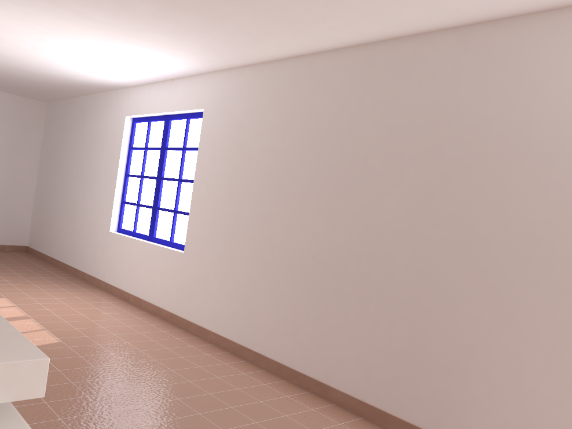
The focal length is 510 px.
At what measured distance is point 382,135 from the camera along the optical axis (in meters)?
3.44

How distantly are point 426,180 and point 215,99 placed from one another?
250 cm

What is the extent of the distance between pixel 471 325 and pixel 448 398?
0.44 m

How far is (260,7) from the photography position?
322 centimetres

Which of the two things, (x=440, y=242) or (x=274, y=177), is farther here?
(x=274, y=177)

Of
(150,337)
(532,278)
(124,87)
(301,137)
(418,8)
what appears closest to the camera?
(532,278)

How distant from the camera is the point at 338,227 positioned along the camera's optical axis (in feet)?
11.9

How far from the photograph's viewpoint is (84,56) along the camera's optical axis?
200 inches

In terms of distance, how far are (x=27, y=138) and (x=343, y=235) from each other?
674 centimetres

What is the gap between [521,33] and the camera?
2.82 m

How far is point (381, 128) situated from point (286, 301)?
148cm

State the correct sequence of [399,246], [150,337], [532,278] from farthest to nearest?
[150,337] > [399,246] > [532,278]

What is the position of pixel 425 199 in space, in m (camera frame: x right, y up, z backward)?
(0.86, 0.09, -3.15)

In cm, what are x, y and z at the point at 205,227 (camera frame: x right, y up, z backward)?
(-75, -13, -483)

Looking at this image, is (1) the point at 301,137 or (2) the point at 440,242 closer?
(2) the point at 440,242

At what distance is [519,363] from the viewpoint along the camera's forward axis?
266 cm

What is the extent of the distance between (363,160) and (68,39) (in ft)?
9.53

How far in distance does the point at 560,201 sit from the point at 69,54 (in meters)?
4.57

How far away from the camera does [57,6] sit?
3732mm

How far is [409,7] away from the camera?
9.58 ft

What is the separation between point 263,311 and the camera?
413 cm

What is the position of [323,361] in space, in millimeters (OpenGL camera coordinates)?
(263, -1035, -3619)

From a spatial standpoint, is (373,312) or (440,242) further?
(373,312)
